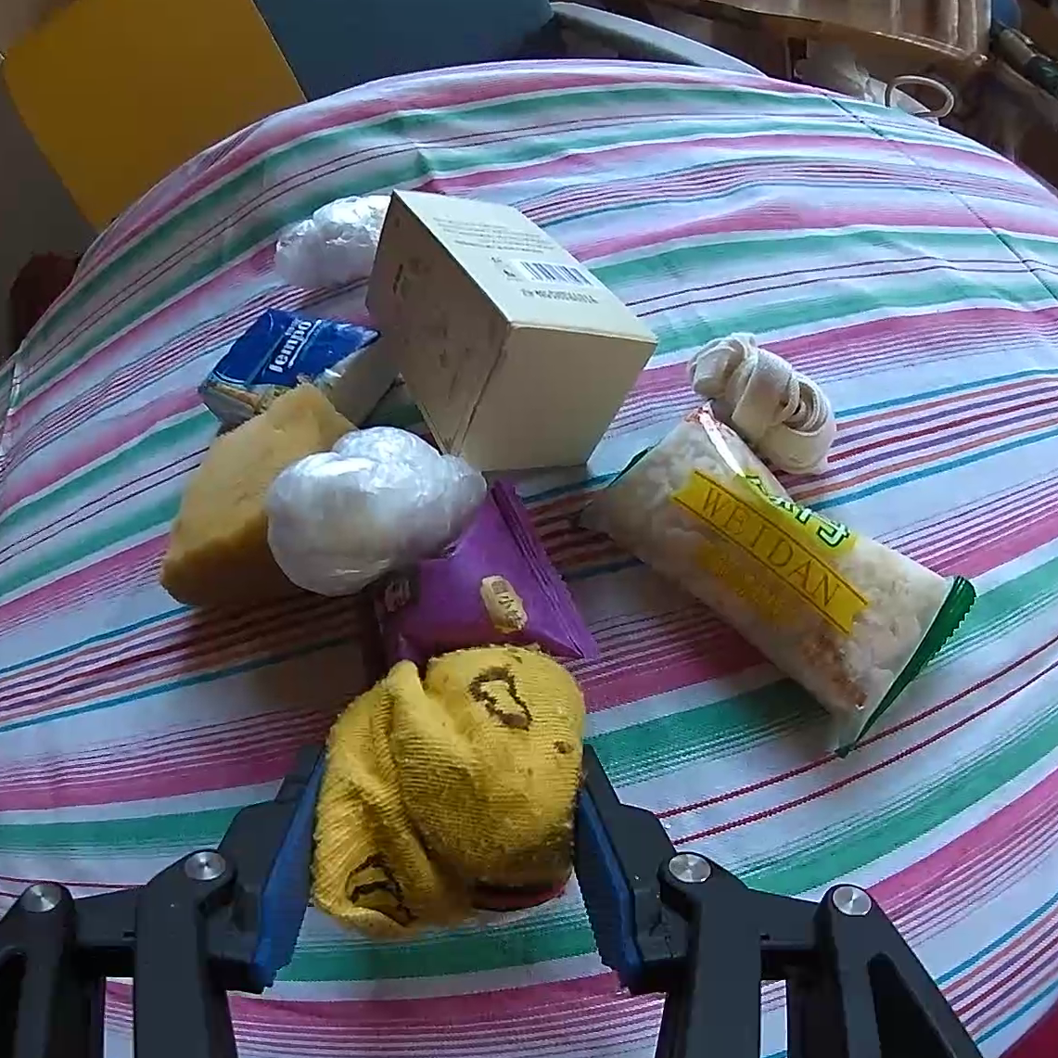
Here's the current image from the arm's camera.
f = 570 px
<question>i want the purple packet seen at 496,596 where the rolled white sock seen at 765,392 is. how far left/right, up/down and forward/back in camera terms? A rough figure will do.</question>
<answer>8 centimeters to the right, 6 centimeters up, 0 centimeters back.</answer>
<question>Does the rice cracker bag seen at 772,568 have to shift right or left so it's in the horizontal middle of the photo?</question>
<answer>Left.</answer>
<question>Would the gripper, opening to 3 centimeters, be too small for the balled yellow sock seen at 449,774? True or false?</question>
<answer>True.</answer>
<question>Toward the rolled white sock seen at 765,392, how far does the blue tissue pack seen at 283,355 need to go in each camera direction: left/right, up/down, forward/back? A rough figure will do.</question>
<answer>16 centimeters to the right, 4 centimeters down, 7 centimeters back.</answer>
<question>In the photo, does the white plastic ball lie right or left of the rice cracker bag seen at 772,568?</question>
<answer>Left.</answer>
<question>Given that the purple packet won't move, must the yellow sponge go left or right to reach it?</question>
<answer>Right.</answer>
